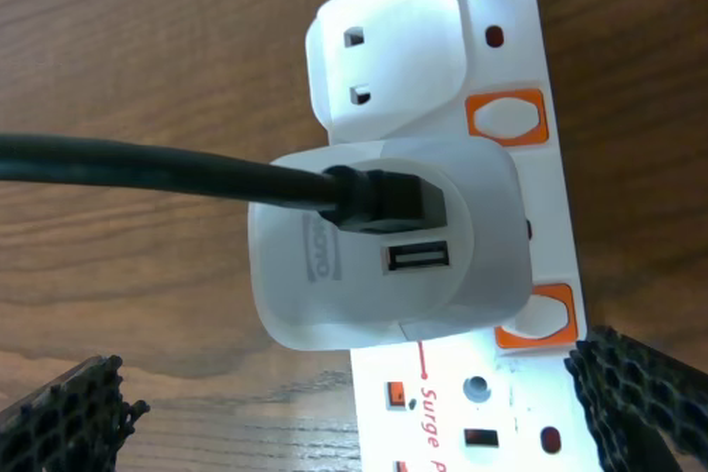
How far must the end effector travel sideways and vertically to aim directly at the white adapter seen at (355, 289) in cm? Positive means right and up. [+0.6, +1.3]
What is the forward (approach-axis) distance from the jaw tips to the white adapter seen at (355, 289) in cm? 1.6
